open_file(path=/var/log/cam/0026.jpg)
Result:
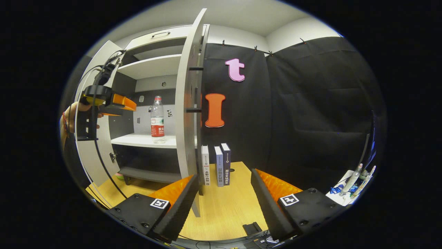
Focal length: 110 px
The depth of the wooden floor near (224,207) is 41.3 cm.
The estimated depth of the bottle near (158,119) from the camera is 38.1 cm.
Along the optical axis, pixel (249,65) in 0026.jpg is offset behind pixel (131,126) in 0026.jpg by 28.8 cm.
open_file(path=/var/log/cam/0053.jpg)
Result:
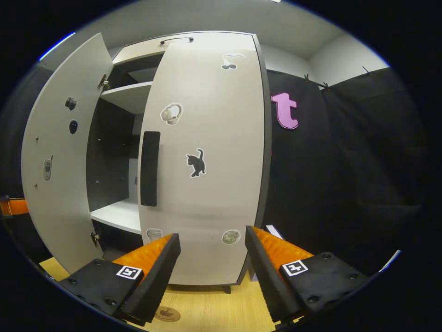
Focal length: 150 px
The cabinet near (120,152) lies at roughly 50.1 cm from the camera.
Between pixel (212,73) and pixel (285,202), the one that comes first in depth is pixel (212,73).
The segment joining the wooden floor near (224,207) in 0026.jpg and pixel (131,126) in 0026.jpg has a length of 81.0 cm.
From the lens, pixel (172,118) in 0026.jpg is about 67.6 cm away.
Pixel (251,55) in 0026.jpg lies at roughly 85.9 cm from the camera.
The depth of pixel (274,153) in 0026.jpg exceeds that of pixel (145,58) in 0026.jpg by 46.0 cm.
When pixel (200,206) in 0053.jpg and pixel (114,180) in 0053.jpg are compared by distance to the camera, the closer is pixel (200,206) in 0053.jpg.
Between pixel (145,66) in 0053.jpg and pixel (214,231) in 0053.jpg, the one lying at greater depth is pixel (145,66) in 0053.jpg.
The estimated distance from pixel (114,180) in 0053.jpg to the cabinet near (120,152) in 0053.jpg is 13.2 cm.
